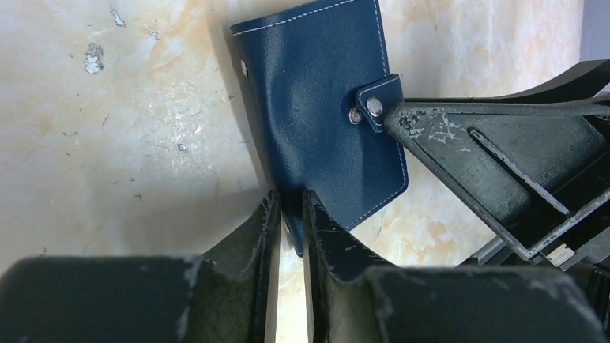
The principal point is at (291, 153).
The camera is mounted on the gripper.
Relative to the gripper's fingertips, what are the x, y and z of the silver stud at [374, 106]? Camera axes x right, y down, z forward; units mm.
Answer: (38, -40, 4)
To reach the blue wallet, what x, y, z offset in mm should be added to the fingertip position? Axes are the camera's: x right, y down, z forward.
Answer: (15, -46, -6)
